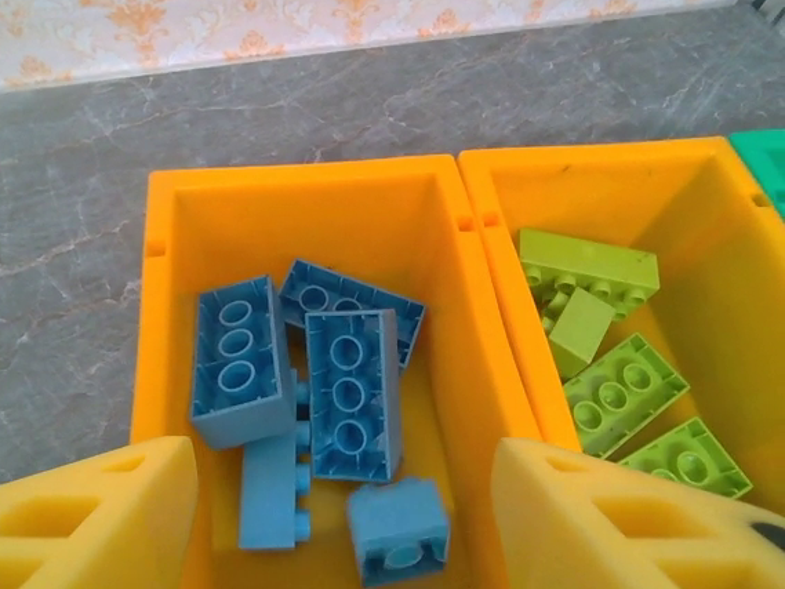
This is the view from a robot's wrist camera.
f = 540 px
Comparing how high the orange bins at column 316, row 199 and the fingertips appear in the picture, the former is higher.
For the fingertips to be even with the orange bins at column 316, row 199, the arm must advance 133 millimetres.
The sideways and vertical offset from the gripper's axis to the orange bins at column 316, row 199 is 11 millimetres left and 1 millimetre up.
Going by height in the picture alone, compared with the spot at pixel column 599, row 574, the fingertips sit higher.
